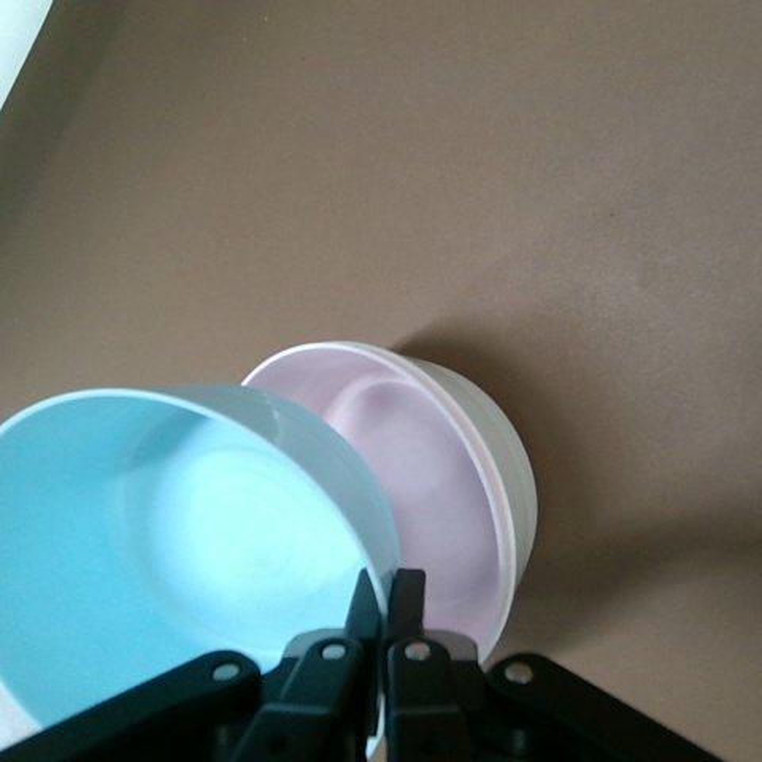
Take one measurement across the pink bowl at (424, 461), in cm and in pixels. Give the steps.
True size ≈ 10.3 cm
Edges: (332, 342), (517, 586)
Size in the image = √((517 - 332)² + (586 - 342)²) = 306 px
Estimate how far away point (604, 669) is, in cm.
21.2
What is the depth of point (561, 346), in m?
0.208
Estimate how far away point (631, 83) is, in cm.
18.7
